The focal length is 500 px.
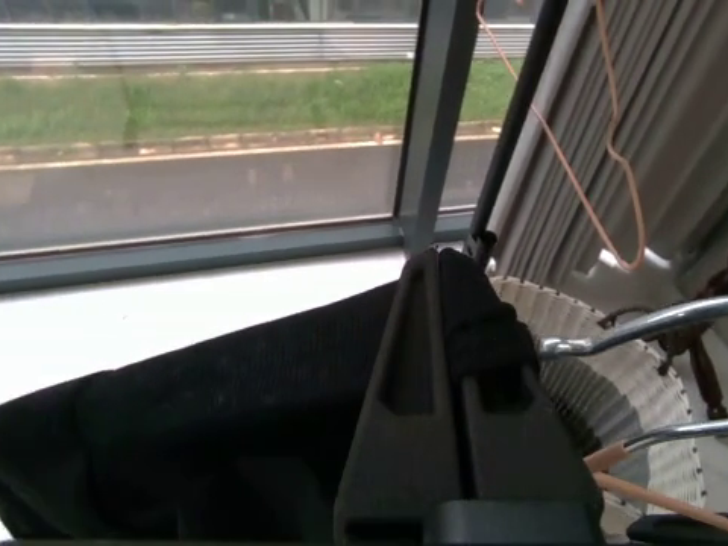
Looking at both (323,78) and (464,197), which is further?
(464,197)

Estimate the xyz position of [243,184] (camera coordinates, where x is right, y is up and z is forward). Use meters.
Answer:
(-0.348, 0.255, 1.452)

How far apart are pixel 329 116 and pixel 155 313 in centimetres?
73.3

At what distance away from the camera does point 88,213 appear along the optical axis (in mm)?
1411

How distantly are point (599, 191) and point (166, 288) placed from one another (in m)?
1.270

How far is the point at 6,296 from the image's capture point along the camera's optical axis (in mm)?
1428

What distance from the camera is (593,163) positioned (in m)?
1.251

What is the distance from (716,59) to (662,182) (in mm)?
390

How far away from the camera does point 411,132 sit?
1.429 meters

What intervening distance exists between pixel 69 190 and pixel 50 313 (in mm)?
342

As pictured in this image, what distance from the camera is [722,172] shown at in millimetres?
1394

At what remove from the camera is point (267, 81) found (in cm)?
123.3

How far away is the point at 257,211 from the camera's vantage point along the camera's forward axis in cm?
153.3

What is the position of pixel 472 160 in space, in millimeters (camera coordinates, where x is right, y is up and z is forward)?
(340, 354, 1540)

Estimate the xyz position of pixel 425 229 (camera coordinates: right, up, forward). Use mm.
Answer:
(188, 130, 1515)

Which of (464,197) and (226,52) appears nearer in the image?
(226,52)

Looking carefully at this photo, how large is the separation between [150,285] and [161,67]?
24.69 inches

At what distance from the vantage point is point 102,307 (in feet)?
4.660

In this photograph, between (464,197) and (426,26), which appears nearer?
(426,26)

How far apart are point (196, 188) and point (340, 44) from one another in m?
0.568

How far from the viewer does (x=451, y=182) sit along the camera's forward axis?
158.7 centimetres
